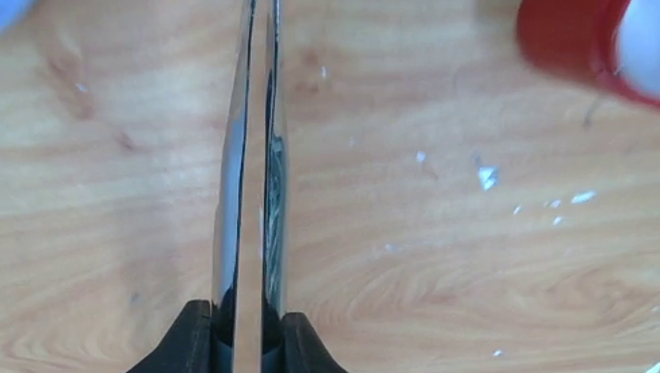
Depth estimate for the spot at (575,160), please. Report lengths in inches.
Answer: Roughly 9.8 in from the viewpoint.
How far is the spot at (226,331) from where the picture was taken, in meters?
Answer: 0.119 m or so.
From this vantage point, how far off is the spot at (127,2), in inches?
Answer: Somewhere near 8.3 in.
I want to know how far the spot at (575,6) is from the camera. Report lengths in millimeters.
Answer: Approximately 190 mm.
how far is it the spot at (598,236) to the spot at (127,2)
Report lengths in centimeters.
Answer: Straight line: 21.2 cm.
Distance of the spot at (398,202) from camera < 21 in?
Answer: yep
